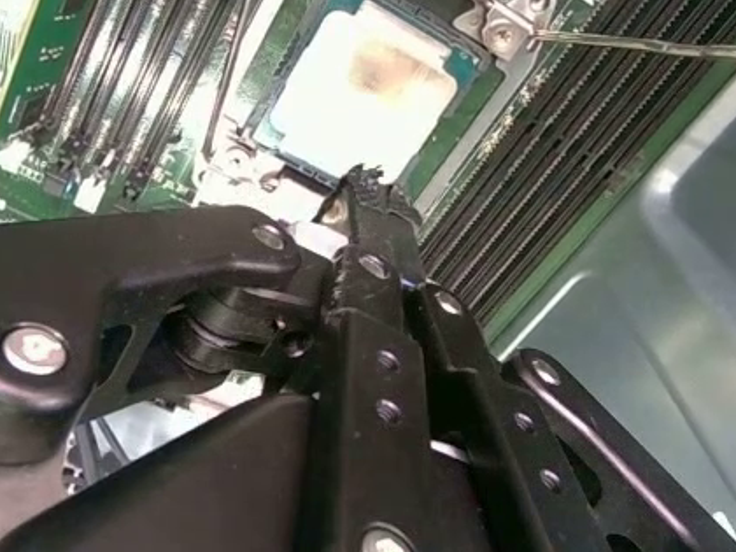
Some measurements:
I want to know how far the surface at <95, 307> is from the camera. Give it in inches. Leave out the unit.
3.0
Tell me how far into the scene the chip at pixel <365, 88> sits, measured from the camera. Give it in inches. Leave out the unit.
7.7
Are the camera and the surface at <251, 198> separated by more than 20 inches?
no
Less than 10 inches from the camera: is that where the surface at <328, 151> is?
yes
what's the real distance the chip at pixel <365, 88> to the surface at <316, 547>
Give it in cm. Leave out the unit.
15.3
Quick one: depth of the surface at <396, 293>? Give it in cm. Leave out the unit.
12.3
